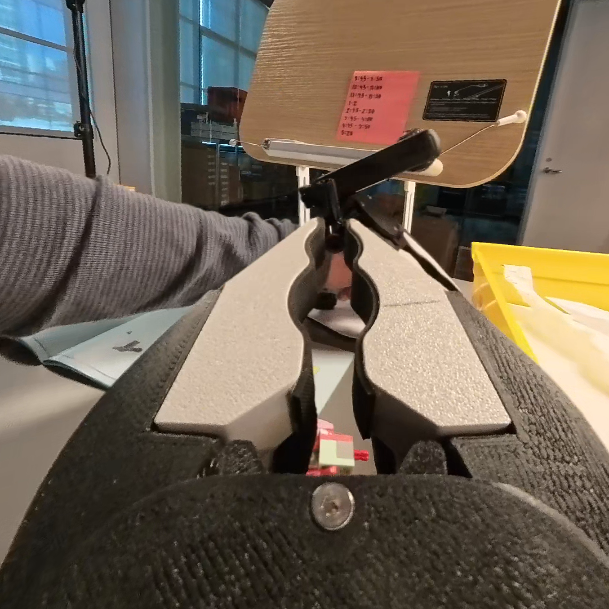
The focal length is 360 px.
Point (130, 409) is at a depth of 7.4 centimeters.
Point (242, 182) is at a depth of 431.4 centimeters.
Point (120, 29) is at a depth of 299.7 centimeters.
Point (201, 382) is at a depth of 7.7 centimeters.
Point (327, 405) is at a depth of 25.6 centimeters.
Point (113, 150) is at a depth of 342.1 centimeters.
